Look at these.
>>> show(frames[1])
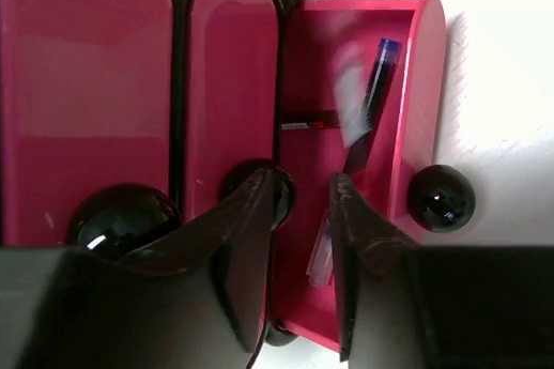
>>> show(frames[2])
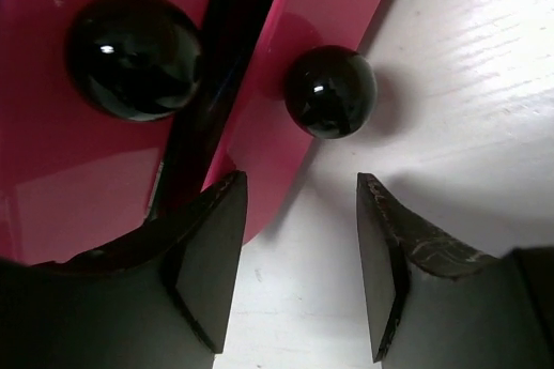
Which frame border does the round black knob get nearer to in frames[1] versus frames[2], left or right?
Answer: right
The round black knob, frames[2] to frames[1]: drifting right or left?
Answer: right
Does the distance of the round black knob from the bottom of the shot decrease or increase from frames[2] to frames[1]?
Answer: decrease
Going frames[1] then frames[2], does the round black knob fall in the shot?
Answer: no
